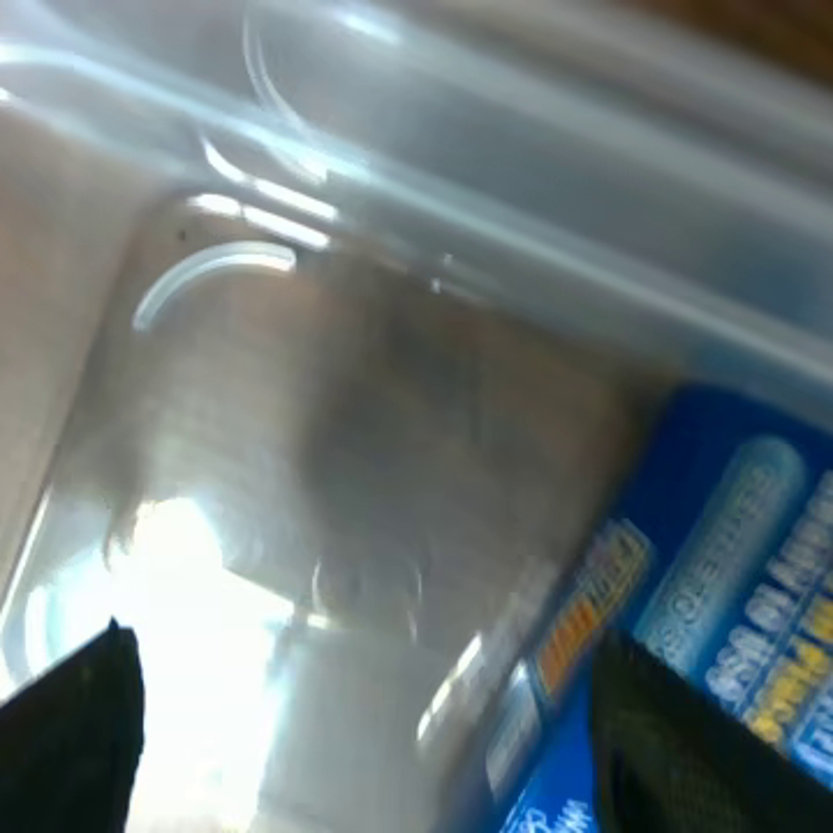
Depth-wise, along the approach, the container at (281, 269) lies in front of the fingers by 0.059 meters.
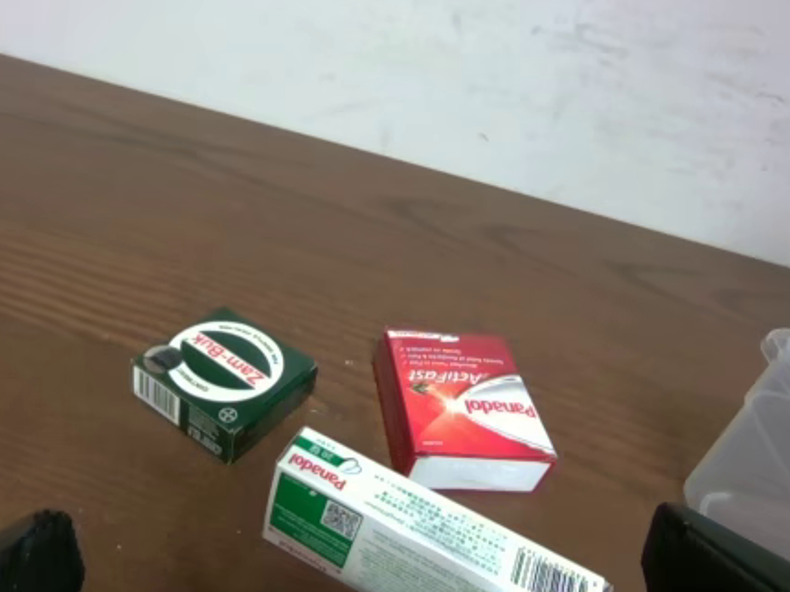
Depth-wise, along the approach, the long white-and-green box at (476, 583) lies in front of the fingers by 0.071 meters.
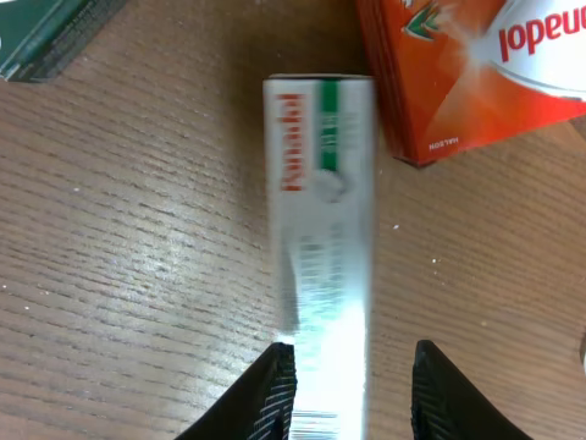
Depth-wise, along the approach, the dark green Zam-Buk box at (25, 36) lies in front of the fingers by 0.036 meters.
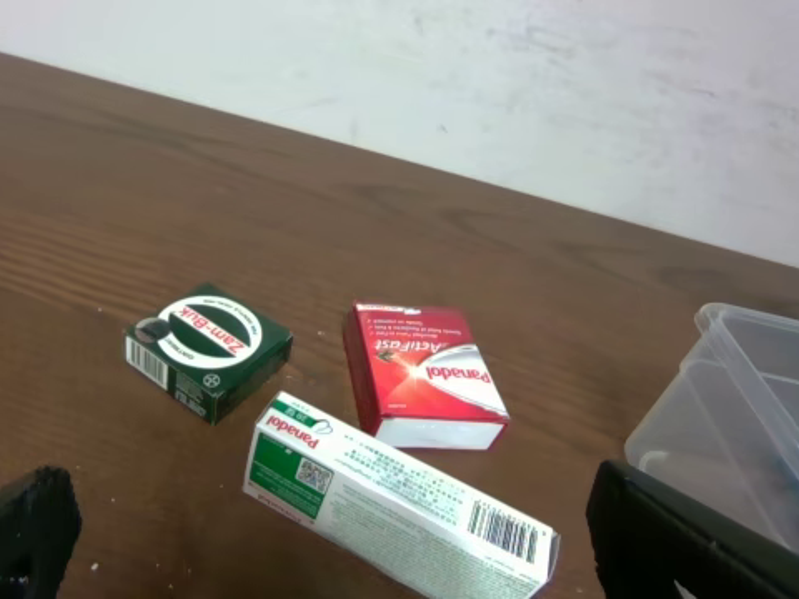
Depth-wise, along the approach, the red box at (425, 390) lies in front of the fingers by 0.162 meters.
